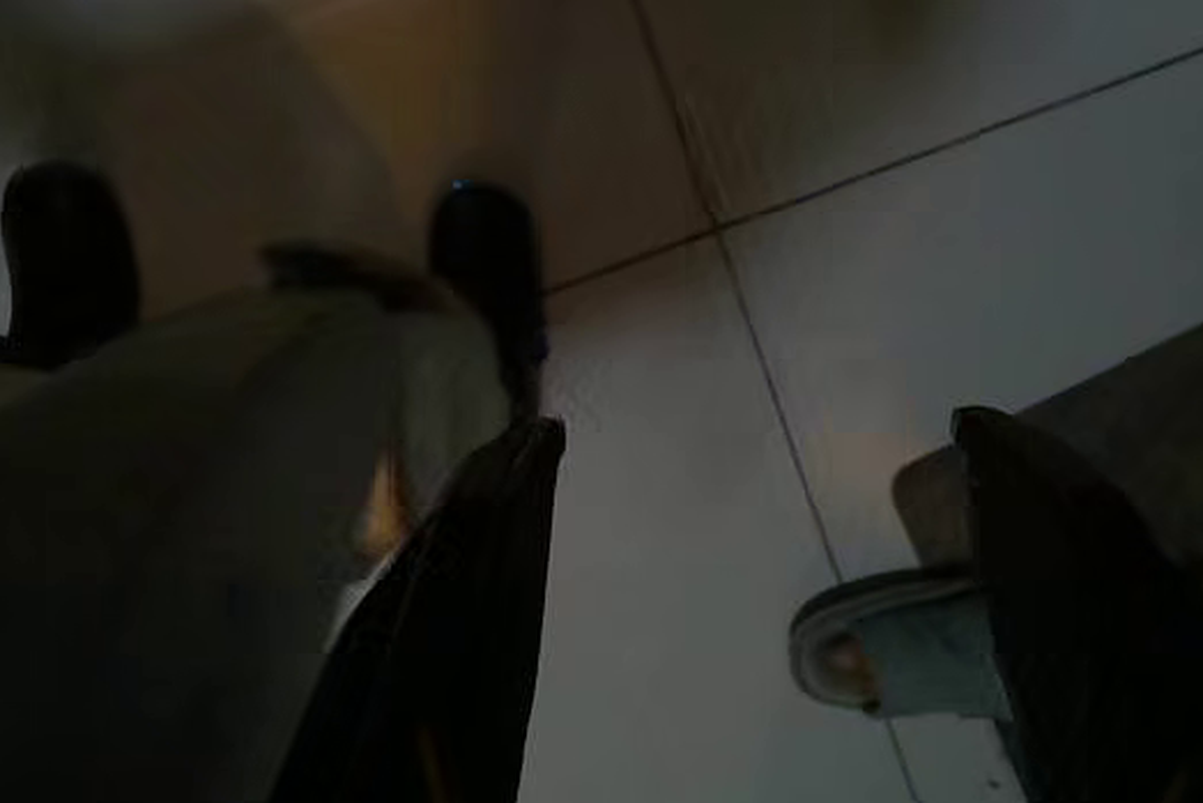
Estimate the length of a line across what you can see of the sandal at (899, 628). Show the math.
Actual span ≈ 10.7 cm
Opposite edges: (899, 571), (899, 719)
Span in the image = 719 - 571 = 148 px
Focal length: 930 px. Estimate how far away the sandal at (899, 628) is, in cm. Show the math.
Distance from the camera = focal length · actual span / span in the image = 930 · 10.7 / 148 = 67.2 cm
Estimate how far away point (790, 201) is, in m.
0.631
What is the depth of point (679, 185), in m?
0.621
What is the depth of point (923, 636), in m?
0.665
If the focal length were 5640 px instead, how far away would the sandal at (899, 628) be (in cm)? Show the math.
Distance from the camera = focal length · actual span / span in the image = 5640 · 10.7 / 148 = 407.8 cm
